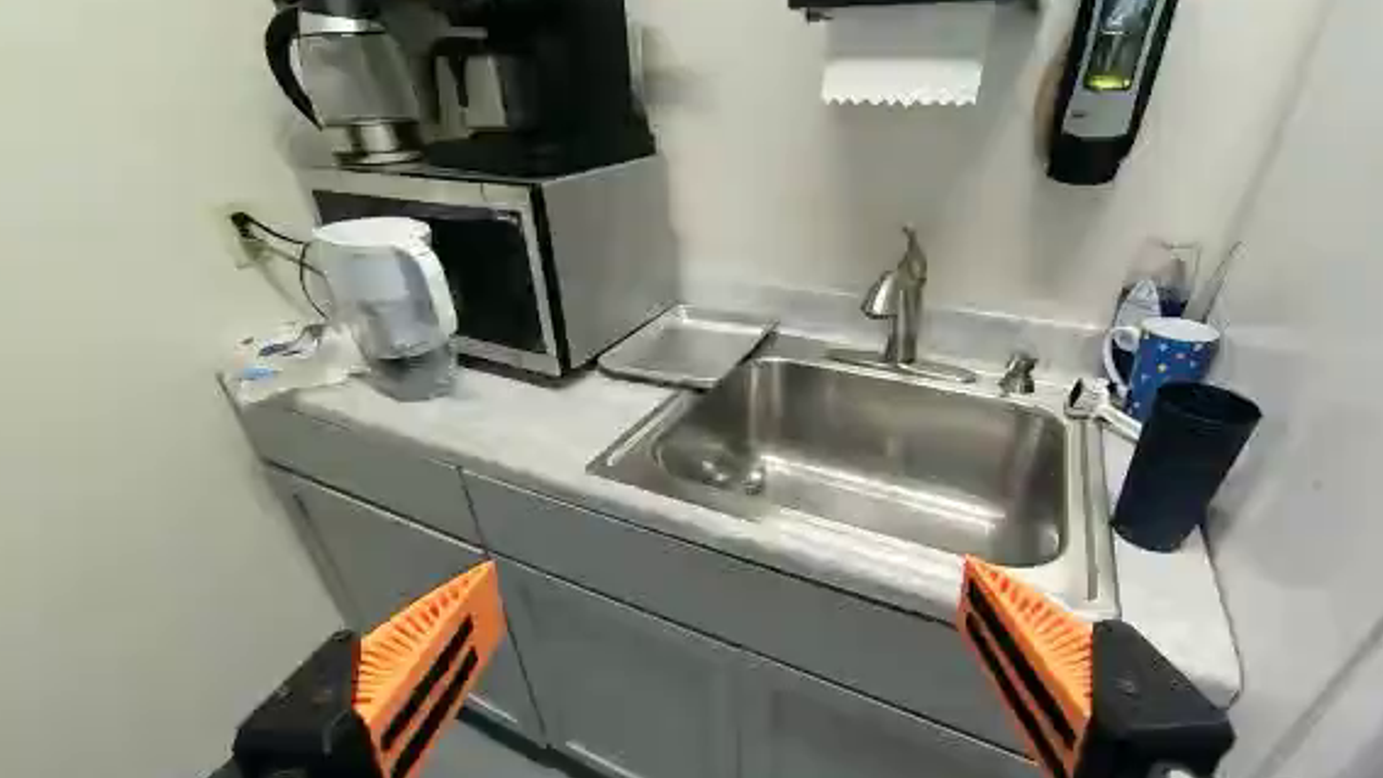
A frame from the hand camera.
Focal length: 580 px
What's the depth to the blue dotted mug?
It's 29.2 in away.
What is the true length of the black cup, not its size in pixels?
I'd guess 7.0 in.
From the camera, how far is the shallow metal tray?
It's 40.7 in away.
